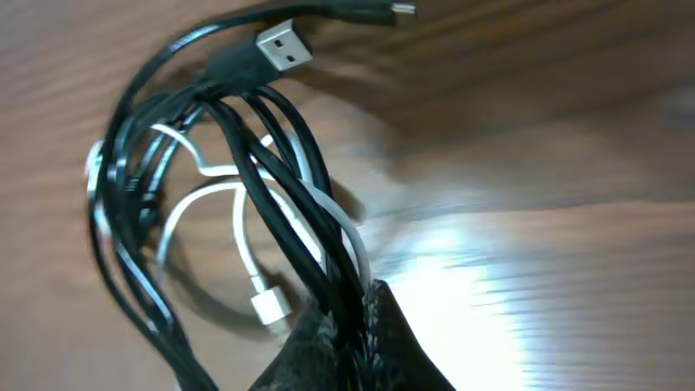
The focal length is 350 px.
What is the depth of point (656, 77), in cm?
10.3
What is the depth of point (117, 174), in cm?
15.8
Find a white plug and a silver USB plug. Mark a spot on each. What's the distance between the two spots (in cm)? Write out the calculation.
White plug: at (268, 307), depth ≈ 16.3 cm
Silver USB plug: at (285, 49), depth ≈ 11.9 cm
Offset in the image plane ≈ 10.3 cm
Depth offset = 16.3 - 11.9 = 4.4 cm
Straight-line distance = √(offset in the image plane² + depth offset²) = √(10.3² + 4.4²) = 11.2 cm
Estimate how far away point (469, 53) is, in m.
0.115
